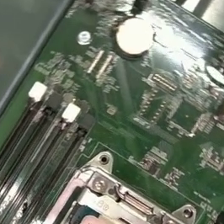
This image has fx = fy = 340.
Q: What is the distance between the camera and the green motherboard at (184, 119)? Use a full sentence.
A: The green motherboard at (184, 119) is at a depth of 19.4 cm.
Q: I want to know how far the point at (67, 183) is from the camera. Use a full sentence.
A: The depth of the point at (67, 183) is 18.5 cm.
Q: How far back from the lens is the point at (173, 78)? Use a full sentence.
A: The point at (173, 78) is at a depth of 19.5 cm.
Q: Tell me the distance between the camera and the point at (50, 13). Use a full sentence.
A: The depth of the point at (50, 13) is 17.6 cm.
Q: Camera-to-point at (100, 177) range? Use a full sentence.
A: The picture puts the point at (100, 177) at a depth of 18.3 cm.
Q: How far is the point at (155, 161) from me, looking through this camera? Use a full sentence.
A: The camera is separated from the point at (155, 161) by 19.2 cm.
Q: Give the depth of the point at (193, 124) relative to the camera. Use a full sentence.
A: The distance between the lens and the point at (193, 124) is 19.5 cm.
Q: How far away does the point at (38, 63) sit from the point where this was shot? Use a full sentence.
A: The scene depth at the point at (38, 63) is 18.9 cm.
